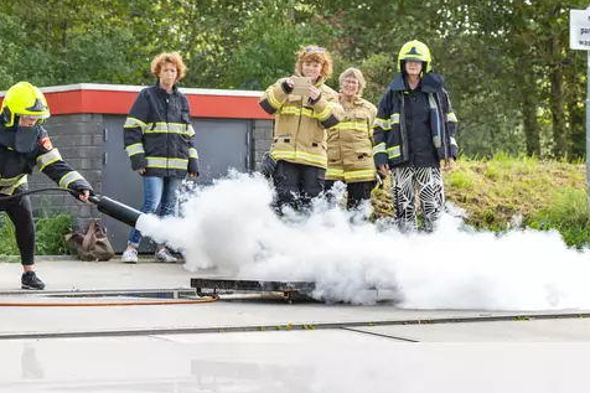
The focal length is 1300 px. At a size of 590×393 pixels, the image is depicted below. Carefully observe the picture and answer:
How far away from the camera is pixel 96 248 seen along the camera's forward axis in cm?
1378

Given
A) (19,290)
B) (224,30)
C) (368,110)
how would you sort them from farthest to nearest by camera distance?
(224,30) → (368,110) → (19,290)

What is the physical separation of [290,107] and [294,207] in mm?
908

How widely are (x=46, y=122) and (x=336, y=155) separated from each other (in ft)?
12.8

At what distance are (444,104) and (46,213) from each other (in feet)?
17.4

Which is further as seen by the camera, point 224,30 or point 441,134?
point 224,30

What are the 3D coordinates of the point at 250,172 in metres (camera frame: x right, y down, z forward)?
(-0.52, -0.28, 15.30)

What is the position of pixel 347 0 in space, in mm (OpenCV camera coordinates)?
(1492, -5540, 36764)

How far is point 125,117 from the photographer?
578 inches

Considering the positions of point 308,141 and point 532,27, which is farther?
point 532,27

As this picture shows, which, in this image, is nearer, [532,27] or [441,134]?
[441,134]

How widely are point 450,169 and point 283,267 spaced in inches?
82.1

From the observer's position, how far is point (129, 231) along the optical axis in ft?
47.8

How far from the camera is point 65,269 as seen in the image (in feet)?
41.9

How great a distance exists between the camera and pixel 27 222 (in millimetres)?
10756

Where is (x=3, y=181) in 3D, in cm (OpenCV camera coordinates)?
(-241, -12, 1065)

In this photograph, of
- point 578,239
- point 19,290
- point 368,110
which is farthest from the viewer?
point 578,239

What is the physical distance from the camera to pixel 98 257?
1380 cm

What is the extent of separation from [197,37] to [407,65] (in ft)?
88.5

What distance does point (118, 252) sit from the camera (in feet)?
47.8

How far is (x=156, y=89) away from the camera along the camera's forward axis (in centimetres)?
1323

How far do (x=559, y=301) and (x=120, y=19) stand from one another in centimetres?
3389

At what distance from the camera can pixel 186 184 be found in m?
14.4
